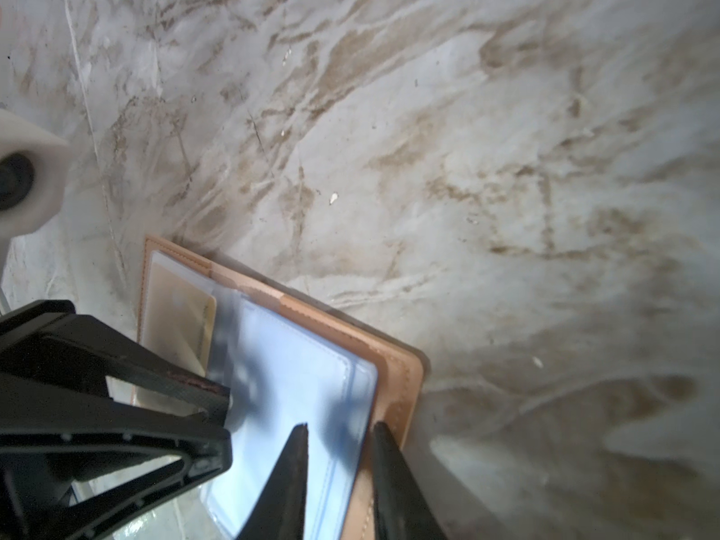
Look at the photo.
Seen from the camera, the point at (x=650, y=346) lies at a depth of 6.9 cm.
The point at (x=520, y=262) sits 8.0 cm from the camera.
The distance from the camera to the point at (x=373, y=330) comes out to 10.1 cm.
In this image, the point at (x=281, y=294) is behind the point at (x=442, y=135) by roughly 3.0 cm.
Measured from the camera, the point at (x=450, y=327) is 8.9 cm away.
